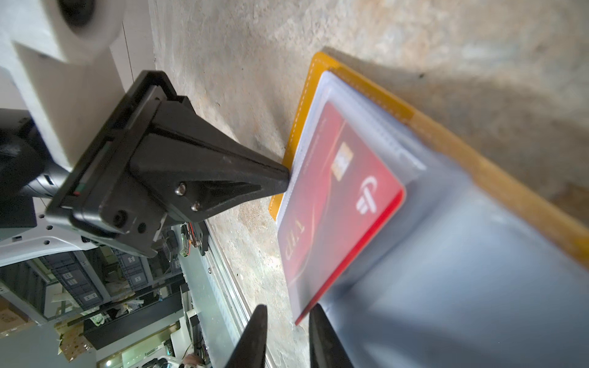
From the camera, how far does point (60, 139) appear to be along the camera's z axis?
0.09 m

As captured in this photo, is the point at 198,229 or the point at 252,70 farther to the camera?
the point at 198,229

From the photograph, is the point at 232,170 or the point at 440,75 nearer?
the point at 440,75

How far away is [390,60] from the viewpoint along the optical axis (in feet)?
0.24

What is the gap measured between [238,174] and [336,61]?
2.71 inches

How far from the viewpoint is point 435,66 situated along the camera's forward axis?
6.4 cm

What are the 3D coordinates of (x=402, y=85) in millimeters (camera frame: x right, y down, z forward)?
(41, -37, 72)

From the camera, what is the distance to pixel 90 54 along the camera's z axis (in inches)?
2.91

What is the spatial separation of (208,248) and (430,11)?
0.38 meters

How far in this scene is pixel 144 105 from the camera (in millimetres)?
115

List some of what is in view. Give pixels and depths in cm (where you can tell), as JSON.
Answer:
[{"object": "red card", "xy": [334, 207], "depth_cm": 7.5}, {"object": "clear sleeves", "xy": [462, 254]}]

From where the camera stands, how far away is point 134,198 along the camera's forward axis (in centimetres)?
10.4

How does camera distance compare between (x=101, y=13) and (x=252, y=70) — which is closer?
(x=101, y=13)

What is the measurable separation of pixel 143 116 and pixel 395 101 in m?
0.12

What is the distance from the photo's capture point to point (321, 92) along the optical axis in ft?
0.30

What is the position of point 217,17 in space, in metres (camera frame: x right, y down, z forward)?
(-0.056, -0.143, 0.175)

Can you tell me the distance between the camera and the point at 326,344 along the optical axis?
6.7 cm

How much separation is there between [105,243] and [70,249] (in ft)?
0.87
